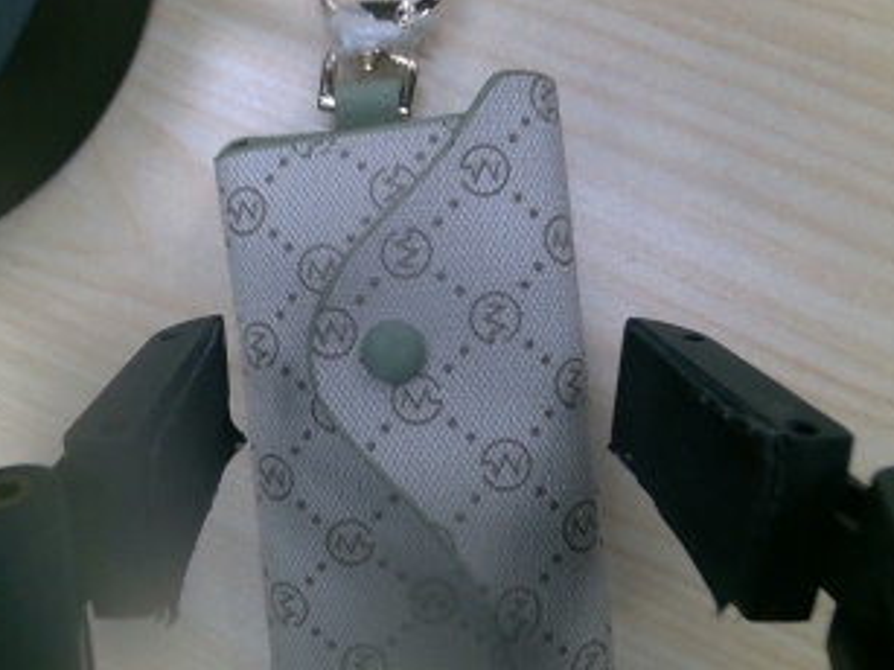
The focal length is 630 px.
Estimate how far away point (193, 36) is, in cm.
13.2
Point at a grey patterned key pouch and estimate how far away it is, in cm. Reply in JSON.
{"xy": [400, 225], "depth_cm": 10.1}
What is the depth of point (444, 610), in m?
0.110
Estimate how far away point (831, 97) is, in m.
0.118
